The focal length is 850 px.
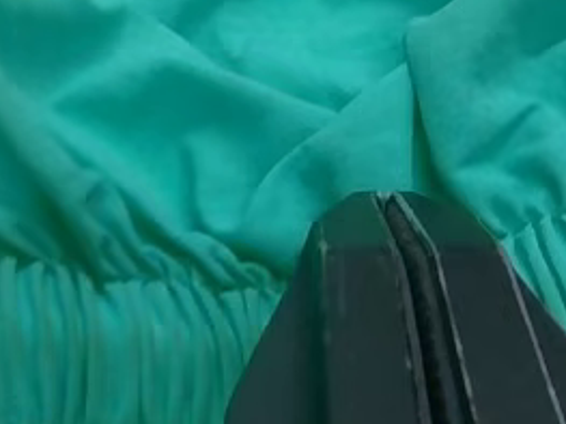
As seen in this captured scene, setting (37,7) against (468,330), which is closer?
(468,330)

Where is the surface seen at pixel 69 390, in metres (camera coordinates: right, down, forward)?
(-0.021, 0.017, 0.085)

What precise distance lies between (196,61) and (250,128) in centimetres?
1.3

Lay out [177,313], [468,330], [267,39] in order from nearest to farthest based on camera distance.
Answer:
1. [468,330]
2. [177,313]
3. [267,39]

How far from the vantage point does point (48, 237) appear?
94 mm

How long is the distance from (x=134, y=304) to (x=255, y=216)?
18mm

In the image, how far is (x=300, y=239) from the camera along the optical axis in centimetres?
9.9

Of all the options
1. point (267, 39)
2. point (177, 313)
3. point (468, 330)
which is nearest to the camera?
point (468, 330)

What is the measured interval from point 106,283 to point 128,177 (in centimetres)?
1.4

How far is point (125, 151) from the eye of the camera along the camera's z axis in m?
0.11

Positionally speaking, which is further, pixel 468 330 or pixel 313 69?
pixel 313 69

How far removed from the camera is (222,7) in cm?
13.4

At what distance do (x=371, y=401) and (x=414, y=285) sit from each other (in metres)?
0.01

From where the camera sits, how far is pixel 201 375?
0.09m

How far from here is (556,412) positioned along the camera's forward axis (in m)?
0.06

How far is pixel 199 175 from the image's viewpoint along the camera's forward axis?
106 millimetres

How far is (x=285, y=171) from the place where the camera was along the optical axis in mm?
104

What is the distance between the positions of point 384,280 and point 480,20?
0.06 metres

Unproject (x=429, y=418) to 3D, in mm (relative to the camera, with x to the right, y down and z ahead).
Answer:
(10, 15, 62)

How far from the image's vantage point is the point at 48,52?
0.370 ft

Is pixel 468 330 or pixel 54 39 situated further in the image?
pixel 54 39

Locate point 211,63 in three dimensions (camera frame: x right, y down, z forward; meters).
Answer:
(-0.010, -0.021, 0.117)
